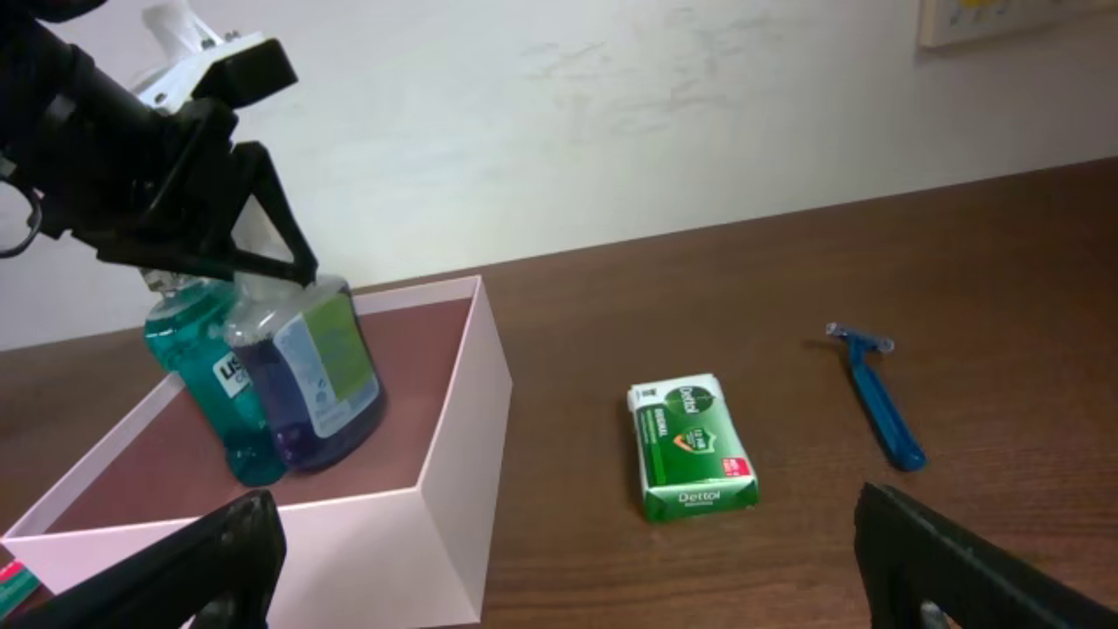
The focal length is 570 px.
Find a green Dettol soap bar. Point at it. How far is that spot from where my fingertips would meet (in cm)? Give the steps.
Where the fingertips would meet: pixel (552, 520), depth ≈ 9.5 cm
Green Dettol soap bar: pixel (696, 469), depth ≈ 28.9 cm
Forward = object depth - fingertip depth = 28.9 - 9.5 = 19.4 cm
Right of the fingertips ≈ 7.3 cm
Down from the fingertips ≈ 4.5 cm
Straight-line distance = √(forward² + right² + down²) = √(19.4² + 7.3² + 4.5²) = 21.2 cm
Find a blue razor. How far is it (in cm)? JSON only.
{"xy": [902, 448], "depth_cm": 29.6}
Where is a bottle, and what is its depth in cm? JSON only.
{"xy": [184, 322], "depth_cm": 32.4}
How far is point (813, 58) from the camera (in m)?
0.538
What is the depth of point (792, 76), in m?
0.546
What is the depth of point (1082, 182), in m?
0.543
